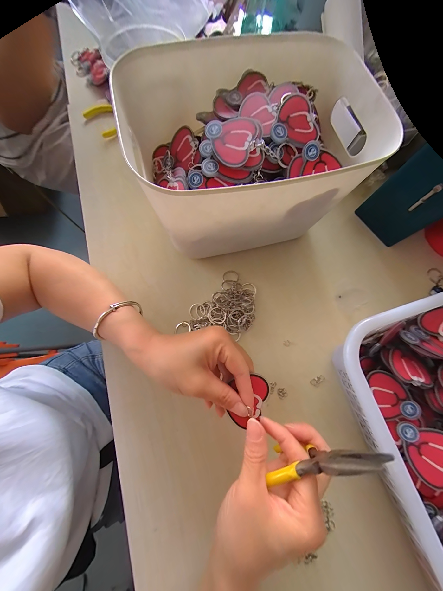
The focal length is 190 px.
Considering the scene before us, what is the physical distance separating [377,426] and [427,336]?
0.412 feet

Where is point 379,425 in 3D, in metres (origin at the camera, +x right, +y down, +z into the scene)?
(0.148, 0.123, 0.178)

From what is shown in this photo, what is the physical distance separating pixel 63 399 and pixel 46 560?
0.214 m

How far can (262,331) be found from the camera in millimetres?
274

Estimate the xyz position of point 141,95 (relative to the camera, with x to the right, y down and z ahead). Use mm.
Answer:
(-86, -214, 202)

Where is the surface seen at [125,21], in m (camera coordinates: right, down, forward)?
(-0.119, -0.340, 0.234)

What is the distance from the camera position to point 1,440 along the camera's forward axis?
6.48 inches

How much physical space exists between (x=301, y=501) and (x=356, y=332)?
0.151 m

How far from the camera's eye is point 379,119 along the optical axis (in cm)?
19.1

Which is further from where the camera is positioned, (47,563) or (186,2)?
(186,2)

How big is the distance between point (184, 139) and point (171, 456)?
1.230 ft

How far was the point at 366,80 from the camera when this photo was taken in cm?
19.4

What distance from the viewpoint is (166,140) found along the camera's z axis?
0.809 feet

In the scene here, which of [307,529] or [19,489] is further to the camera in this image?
[19,489]

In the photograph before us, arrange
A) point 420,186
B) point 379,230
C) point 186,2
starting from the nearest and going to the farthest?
point 420,186 < point 379,230 < point 186,2

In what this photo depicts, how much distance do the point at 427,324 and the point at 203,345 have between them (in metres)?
0.265

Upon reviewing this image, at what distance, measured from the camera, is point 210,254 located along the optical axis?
0.279m

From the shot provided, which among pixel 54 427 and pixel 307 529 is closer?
pixel 307 529

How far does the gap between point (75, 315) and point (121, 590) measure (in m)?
1.217

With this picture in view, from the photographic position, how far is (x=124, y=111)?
183 millimetres

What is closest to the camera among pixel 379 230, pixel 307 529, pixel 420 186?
pixel 307 529

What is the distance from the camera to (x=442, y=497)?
0.188 metres

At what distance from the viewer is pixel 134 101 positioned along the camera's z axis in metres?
0.196
